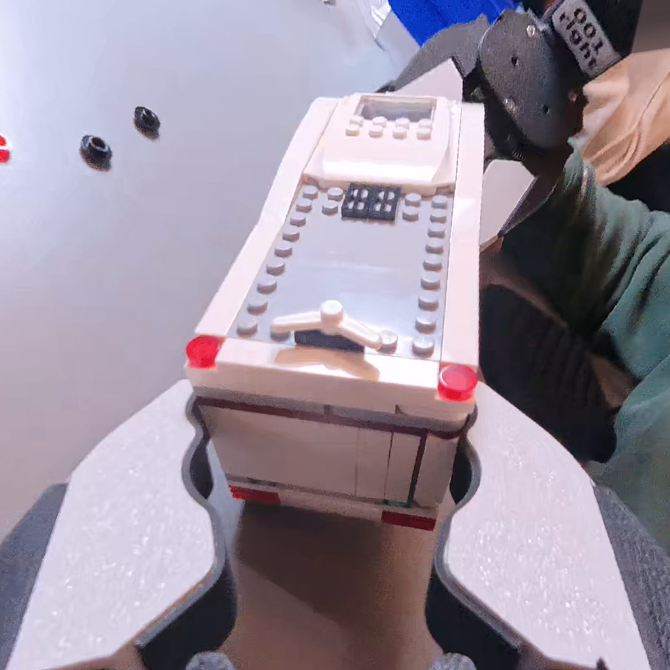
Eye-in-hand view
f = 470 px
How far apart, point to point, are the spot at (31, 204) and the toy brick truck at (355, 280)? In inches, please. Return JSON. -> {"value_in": 4.7}
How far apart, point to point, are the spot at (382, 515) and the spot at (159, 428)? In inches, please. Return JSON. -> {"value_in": 2.6}
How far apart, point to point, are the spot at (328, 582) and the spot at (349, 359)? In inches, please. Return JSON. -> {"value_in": 4.2}
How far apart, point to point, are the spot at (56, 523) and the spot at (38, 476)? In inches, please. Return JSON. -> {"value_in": 2.2}
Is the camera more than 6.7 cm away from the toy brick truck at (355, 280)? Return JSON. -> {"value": true}
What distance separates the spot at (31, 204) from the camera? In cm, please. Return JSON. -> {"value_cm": 16.5}
